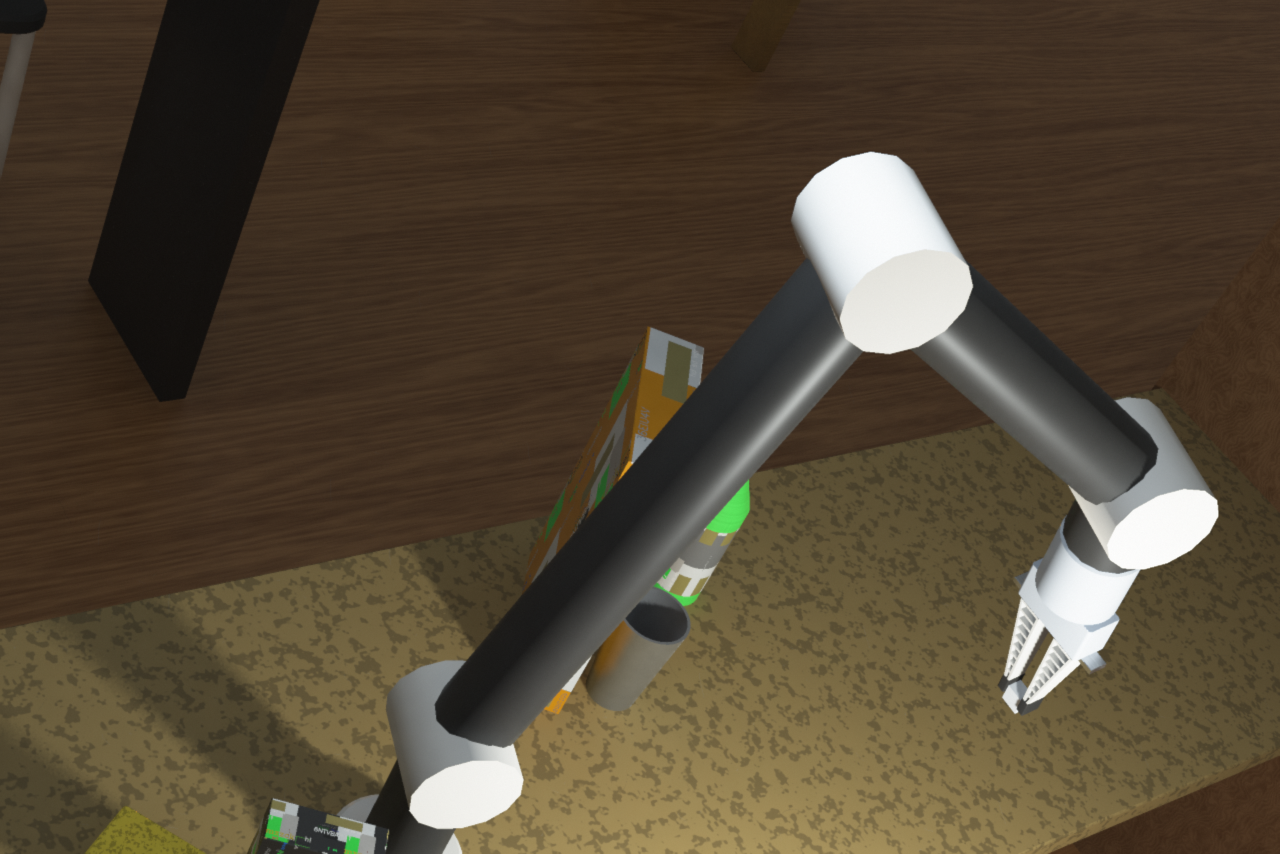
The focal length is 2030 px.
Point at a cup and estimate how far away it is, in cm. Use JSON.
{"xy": [637, 650], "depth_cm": 186.1}
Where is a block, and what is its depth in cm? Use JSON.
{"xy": [1015, 694], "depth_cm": 175.7}
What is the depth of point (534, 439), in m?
3.17
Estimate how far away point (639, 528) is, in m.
1.42
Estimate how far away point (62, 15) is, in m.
3.50
